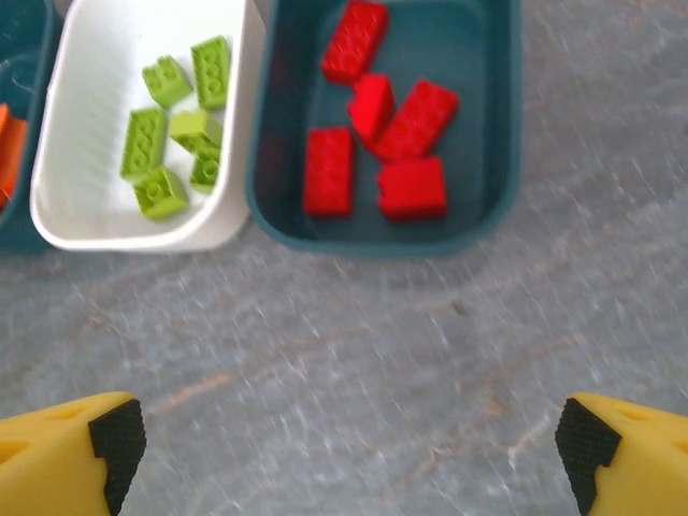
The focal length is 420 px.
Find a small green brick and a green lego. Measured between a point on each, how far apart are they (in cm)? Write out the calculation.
Small green brick: at (161, 194), depth ≈ 33.2 cm
Green lego: at (211, 54), depth ≈ 36.5 cm
Offset in the image plane ≈ 13.0 cm
Depth offset = 36.5 − 33.2 = 3.3 cm
Distance = √(offset in the image plane² + depth offset²) = √(13.0² + 3.3²) = 13.4 cm
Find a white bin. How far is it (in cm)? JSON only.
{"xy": [84, 209], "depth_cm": 34.0}
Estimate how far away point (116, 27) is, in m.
0.379
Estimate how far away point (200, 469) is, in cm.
29.8
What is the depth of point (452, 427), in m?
0.265
